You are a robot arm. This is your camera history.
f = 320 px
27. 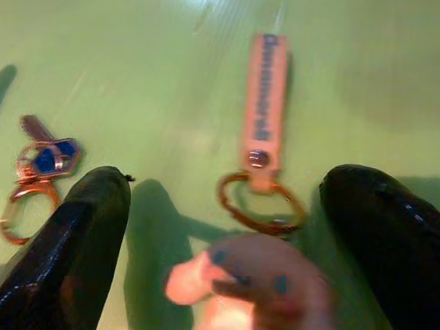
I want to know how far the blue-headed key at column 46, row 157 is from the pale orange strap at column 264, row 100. Around 84 mm.
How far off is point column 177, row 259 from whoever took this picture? Around 98 mm.
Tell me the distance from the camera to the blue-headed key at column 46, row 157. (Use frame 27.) Around 119 mm.
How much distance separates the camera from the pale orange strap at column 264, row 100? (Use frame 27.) Around 112 mm.
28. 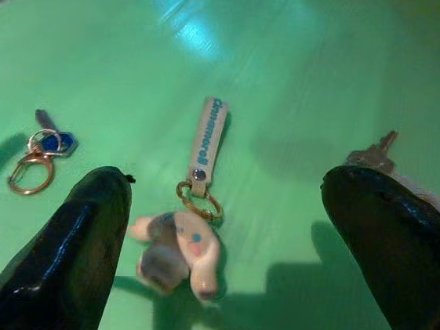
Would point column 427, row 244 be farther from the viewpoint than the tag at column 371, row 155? No.
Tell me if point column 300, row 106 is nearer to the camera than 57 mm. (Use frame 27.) No.
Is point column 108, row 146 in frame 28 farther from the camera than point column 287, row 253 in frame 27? Yes.
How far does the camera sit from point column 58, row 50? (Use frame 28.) Around 246 mm.
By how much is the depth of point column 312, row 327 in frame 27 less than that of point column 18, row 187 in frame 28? 97 mm.
